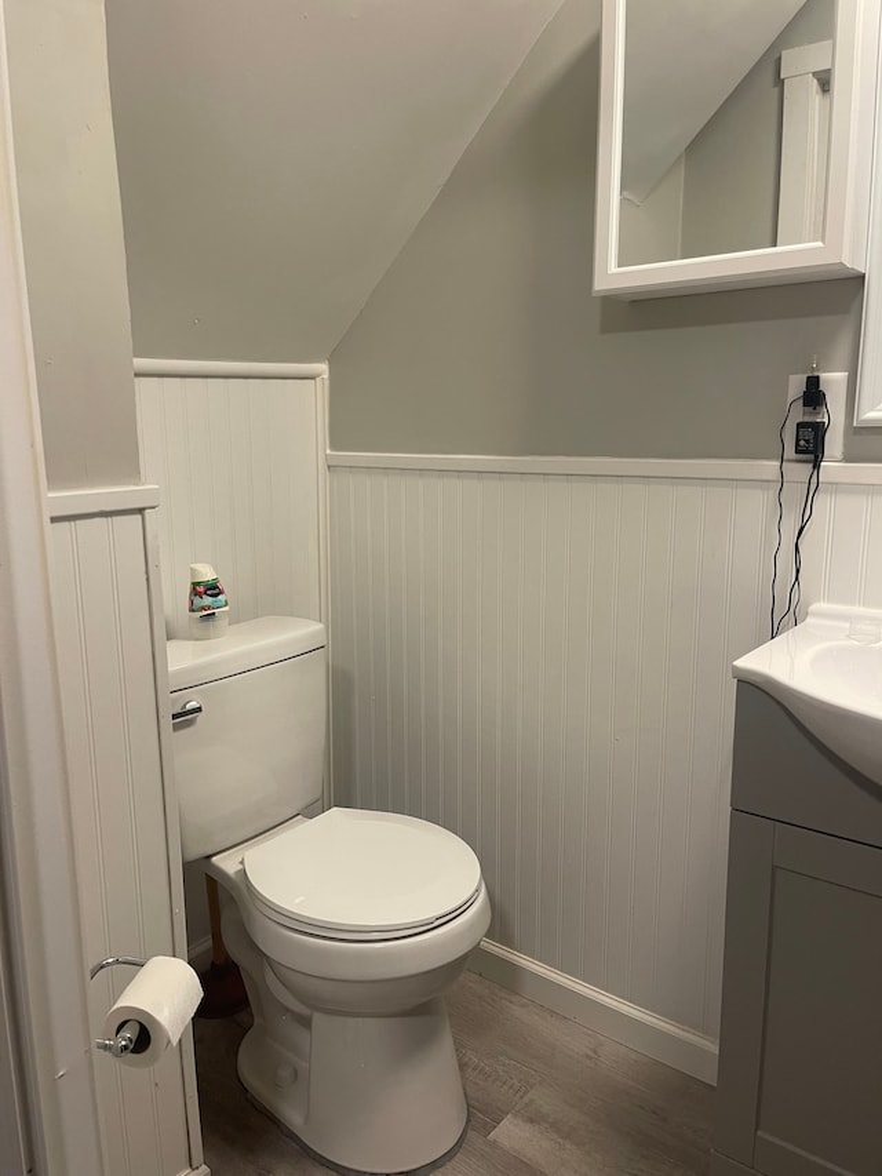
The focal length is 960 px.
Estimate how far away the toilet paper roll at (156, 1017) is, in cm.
73.7
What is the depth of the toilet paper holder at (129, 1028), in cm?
73.2
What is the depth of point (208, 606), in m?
1.840
